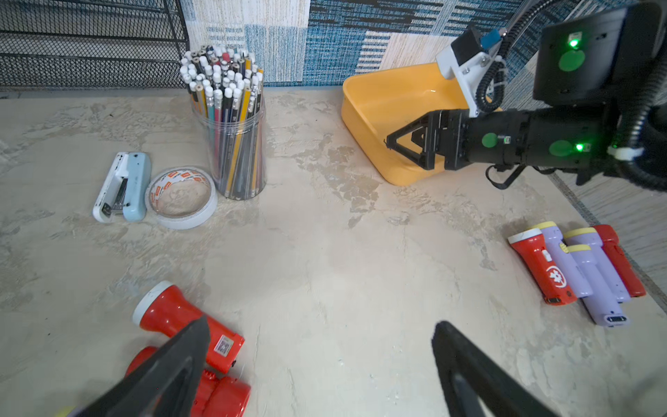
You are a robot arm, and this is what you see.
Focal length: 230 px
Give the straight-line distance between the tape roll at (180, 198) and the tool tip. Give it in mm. 349
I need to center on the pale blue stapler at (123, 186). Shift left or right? left
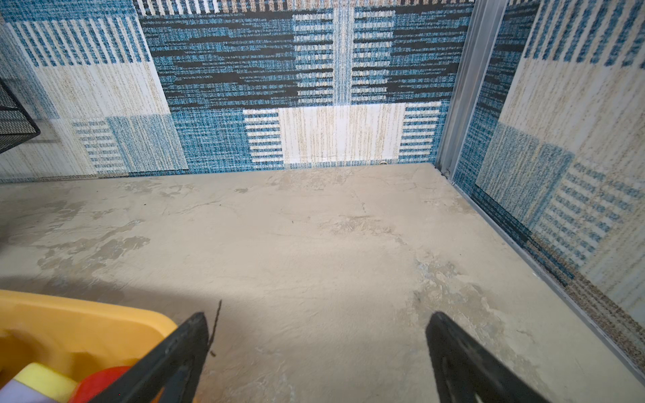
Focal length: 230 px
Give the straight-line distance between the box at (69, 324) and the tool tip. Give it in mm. 192
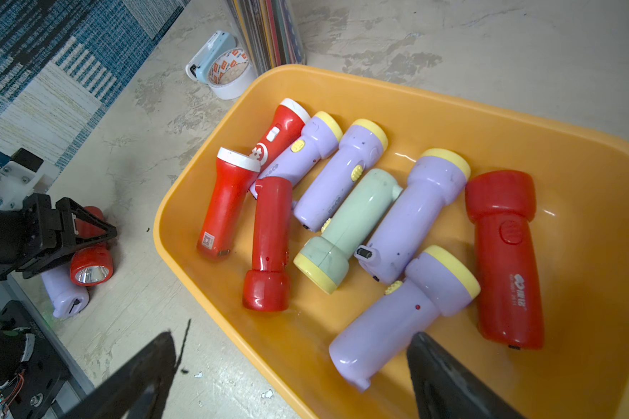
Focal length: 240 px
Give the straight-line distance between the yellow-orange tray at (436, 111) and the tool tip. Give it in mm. 222
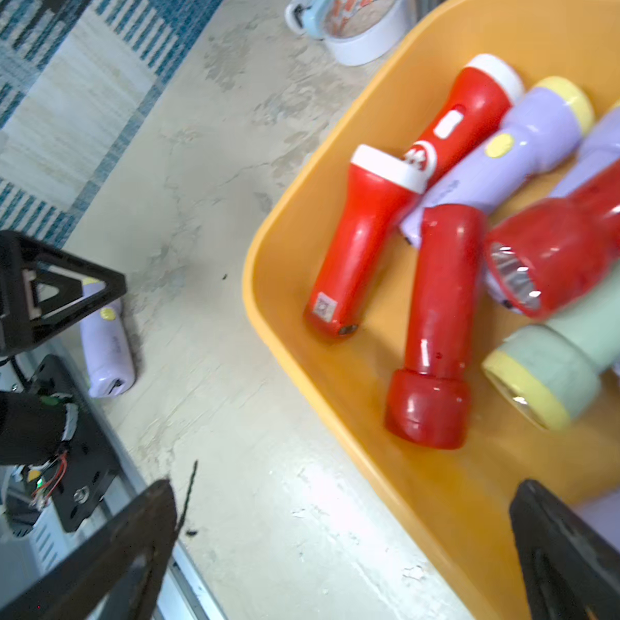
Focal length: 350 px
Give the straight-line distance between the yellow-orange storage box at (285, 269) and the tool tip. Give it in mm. 178
